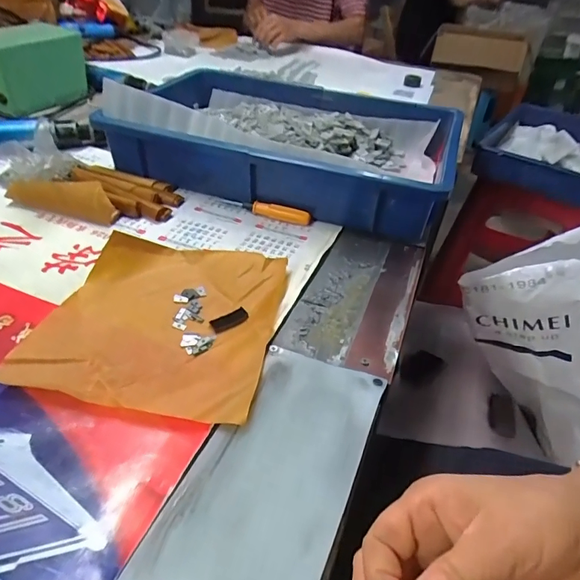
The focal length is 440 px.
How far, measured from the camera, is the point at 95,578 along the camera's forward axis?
22.4cm

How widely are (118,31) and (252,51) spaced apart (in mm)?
374

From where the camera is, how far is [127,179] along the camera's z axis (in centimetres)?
55.4

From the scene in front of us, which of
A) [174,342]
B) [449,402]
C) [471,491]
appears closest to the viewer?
[471,491]

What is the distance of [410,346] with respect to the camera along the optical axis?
110.7 cm

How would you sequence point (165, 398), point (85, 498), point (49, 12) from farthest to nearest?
point (49, 12)
point (165, 398)
point (85, 498)

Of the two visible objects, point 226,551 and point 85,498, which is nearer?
point 226,551

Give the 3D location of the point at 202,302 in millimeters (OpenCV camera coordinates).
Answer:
(-79, 11, 395)

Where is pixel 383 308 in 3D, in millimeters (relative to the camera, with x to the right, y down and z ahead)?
(87, 17, 406)

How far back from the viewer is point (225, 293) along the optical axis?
406mm

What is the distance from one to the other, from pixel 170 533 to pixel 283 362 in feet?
0.455

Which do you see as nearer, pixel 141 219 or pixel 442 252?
pixel 141 219

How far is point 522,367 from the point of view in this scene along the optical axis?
2.622 ft

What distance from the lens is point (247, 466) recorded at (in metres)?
0.271

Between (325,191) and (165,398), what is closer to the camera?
(165,398)

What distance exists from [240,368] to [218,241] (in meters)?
0.195

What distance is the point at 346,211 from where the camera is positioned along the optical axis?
0.494 meters

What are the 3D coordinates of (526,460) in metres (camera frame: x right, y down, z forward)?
(0.219, 0.158, 0.406)

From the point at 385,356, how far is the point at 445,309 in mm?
961

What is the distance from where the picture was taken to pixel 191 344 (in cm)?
35.5

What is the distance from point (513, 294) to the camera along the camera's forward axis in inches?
27.39

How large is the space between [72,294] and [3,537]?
206 millimetres

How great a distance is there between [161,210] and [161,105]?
0.135 m
